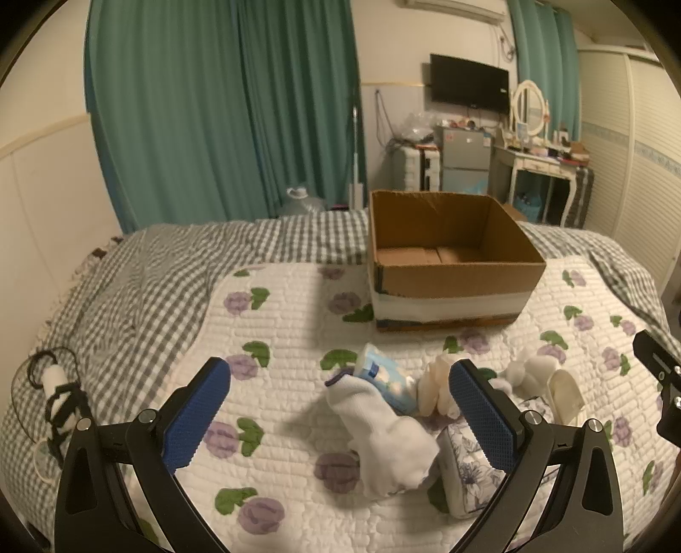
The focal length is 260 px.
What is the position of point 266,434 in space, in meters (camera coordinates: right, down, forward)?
(-0.076, 0.158, 0.242)

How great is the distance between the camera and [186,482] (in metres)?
0.190

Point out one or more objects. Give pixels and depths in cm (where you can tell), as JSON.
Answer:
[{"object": "empty cardboard box", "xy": [450, 259]}, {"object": "grey checked blanket", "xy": [140, 276]}, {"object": "floral paper-tissue pack", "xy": [463, 468], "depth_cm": 15.3}, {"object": "white sock", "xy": [383, 439], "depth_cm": 17.7}, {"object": "blue tissue pack", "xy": [383, 374], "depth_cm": 23.9}]

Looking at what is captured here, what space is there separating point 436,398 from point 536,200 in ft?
7.724

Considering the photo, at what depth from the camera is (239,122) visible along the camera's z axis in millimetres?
1600

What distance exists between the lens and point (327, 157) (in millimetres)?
2034

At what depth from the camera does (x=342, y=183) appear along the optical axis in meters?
2.175

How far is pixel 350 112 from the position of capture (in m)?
1.815

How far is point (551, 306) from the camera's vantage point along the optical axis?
319mm

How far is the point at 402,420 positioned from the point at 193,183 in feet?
4.715

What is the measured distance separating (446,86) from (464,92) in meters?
0.156

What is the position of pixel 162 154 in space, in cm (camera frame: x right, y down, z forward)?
(-79.8, -60.2, 89.2)

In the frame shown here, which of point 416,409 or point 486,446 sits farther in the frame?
point 416,409

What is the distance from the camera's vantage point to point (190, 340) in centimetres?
32.2

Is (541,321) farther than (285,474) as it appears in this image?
Yes

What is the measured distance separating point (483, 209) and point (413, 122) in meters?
1.683

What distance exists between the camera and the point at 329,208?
7.515 feet

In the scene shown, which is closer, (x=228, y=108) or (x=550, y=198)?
(x=228, y=108)
